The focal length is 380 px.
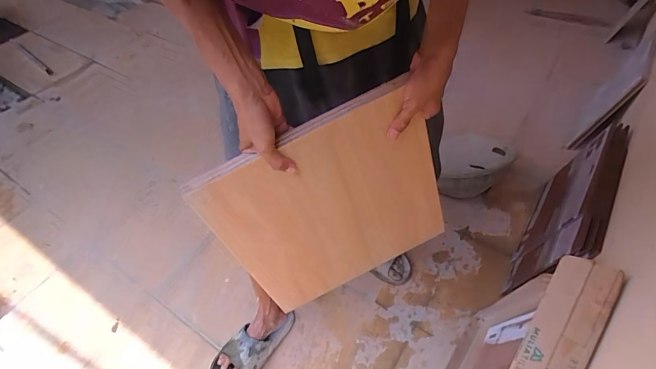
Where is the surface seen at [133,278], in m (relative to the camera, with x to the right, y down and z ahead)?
(-0.710, 0.341, 1.372)

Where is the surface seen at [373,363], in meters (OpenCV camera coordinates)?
(0.139, 0.544, 1.147)

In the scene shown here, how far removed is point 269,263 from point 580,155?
1137 mm

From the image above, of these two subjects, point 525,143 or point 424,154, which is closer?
point 424,154

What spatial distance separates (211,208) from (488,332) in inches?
37.52

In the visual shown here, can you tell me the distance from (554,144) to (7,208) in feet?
7.910

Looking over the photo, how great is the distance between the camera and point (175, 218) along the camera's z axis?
153.5 cm

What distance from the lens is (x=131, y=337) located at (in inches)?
49.71

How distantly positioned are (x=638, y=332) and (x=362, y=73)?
0.653m

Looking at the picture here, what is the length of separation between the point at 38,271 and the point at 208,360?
85.7cm

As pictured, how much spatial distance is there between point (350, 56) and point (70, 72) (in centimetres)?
229.5

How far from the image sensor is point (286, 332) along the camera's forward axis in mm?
1198

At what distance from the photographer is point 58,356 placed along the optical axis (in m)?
1.188

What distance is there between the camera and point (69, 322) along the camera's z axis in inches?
49.91

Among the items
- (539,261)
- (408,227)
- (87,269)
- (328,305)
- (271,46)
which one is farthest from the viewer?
(87,269)

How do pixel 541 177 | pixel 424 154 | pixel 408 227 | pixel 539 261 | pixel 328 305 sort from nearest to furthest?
pixel 424 154
pixel 408 227
pixel 539 261
pixel 328 305
pixel 541 177

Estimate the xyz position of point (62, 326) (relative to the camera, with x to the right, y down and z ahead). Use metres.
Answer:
(-0.883, 0.471, 1.250)

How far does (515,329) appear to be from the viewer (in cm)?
102.6

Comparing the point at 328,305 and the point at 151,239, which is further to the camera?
the point at 151,239

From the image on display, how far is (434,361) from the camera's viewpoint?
1141 millimetres

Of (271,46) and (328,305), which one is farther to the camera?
(328,305)

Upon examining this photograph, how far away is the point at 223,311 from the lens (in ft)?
4.131

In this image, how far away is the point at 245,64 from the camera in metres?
0.512
